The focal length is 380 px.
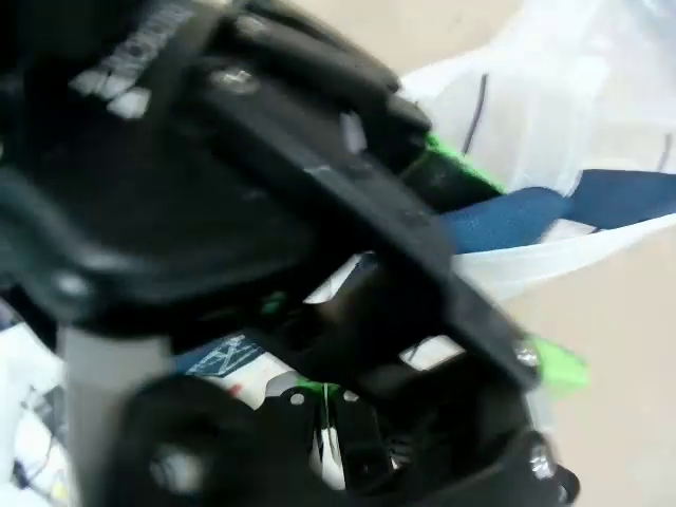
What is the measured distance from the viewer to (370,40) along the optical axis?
32.4 cm

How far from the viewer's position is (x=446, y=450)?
0.087m

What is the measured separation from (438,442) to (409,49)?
337mm

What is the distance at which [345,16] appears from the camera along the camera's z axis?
32.4 centimetres

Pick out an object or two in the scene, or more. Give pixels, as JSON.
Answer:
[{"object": "bag", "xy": [550, 127]}]

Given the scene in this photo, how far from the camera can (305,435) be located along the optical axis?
0.090 meters

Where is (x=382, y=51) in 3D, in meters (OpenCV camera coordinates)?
(0.042, -0.198, 0.322)

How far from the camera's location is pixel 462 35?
0.304 m

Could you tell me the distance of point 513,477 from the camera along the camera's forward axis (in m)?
0.069

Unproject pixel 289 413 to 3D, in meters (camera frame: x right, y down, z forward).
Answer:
(-0.013, 0.042, 0.098)

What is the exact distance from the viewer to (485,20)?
0.297 metres

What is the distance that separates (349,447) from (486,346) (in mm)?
42

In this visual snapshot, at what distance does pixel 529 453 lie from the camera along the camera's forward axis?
2.88 inches
